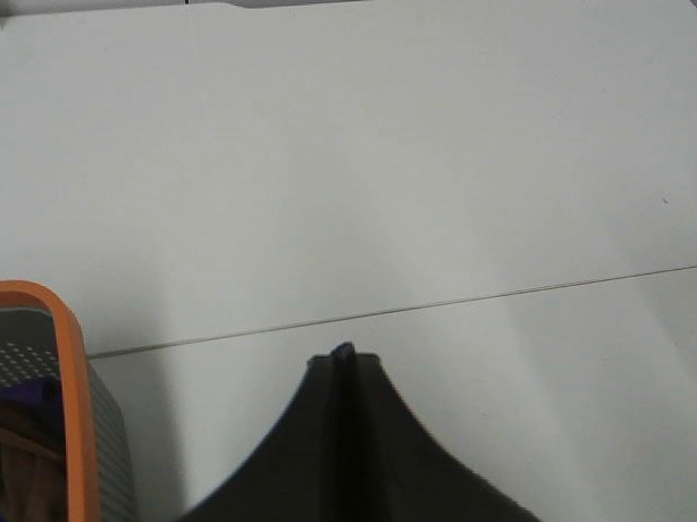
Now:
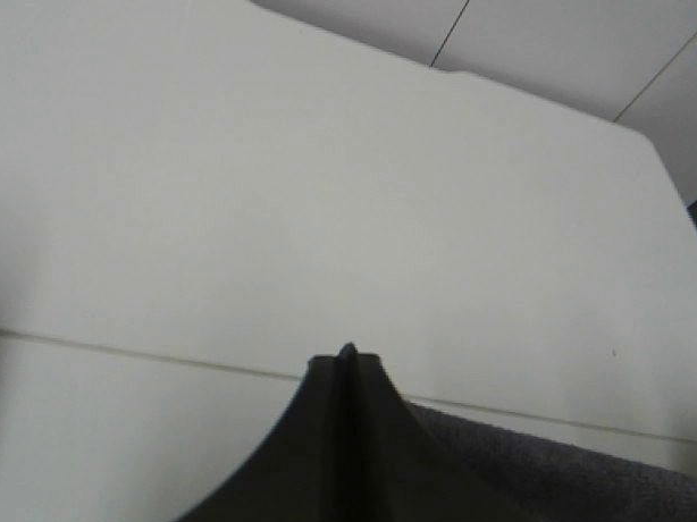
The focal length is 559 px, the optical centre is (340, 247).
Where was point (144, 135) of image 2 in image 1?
[199, 157]
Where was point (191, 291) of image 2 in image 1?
[279, 271]
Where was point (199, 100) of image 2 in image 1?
[229, 108]
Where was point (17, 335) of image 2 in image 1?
[169, 345]
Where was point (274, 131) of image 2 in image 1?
[299, 110]
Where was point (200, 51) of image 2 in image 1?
[215, 62]
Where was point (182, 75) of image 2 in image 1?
[208, 91]
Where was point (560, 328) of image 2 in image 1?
[605, 196]
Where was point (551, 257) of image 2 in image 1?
[583, 131]
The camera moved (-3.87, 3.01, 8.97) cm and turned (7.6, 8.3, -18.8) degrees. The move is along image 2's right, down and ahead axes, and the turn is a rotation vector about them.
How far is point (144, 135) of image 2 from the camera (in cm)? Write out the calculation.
In image 1: (199, 157)
Lens distortion: small
Without the rotation = (199, 157) rotated by (-7.6, -8.3, 18.8) degrees = (140, 174)
Shift in y = 174 - 135 = 39 px
Pixels from centre = 174 - 247 = -73 px
Depth = (focal length · move down - pixels from centre · move ahead) / shift = (559 · 3.01 - (-73) · 8.97) / 39 = (1682.59 - (-654.81)) / 39 = 2337.4 / 39 = 59.9 cm
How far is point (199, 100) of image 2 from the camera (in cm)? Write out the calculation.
In image 1: (229, 108)
Lens distortion: small
Without the rotation = (229, 108) rotated by (-7.6, -8.3, 18.8) degrees = (187, 139)
Shift in y = 139 - 100 = 39 px
Pixels from centre = 139 - 247 = -108 px
Depth = (focal length · move down - pixels from centre · move ahead) / shift = (559 · 3.01 - (-108) · 8.97) / 39 = (1682.59 - (-968.76)) / 39 = 2651.35 / 39 = 68.0 cm
